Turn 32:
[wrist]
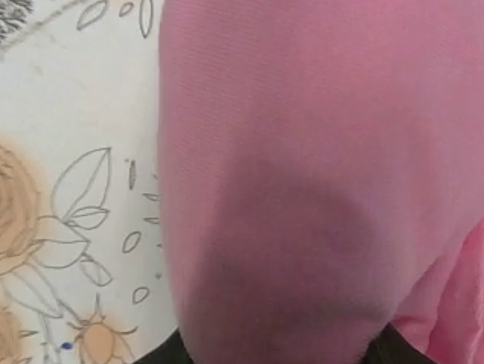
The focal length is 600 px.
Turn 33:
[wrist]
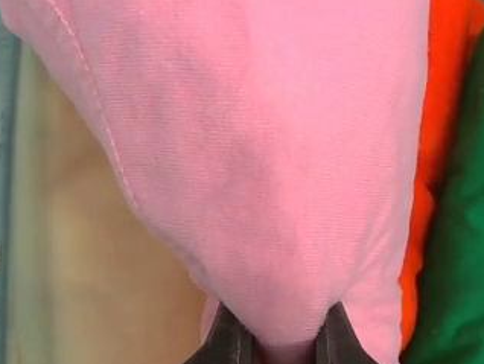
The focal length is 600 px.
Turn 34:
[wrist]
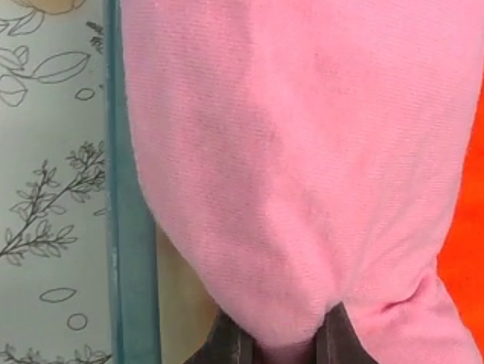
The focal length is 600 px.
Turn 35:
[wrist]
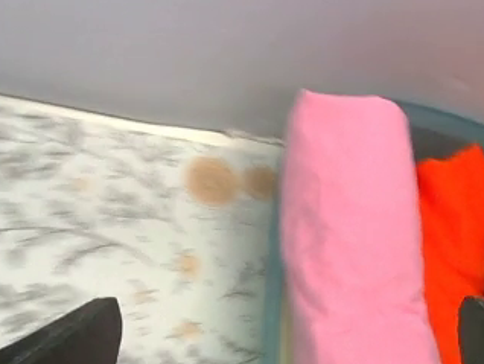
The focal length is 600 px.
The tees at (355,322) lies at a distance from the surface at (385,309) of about 0.020 meters.
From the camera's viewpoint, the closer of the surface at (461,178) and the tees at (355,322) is the tees at (355,322).
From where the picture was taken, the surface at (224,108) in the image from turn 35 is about 0.453 meters away.
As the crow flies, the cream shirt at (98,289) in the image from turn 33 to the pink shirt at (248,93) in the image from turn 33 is 0.093 meters.
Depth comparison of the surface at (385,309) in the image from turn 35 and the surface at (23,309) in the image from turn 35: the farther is the surface at (23,309) in the image from turn 35.
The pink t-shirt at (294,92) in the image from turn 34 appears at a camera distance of 0.114 meters.
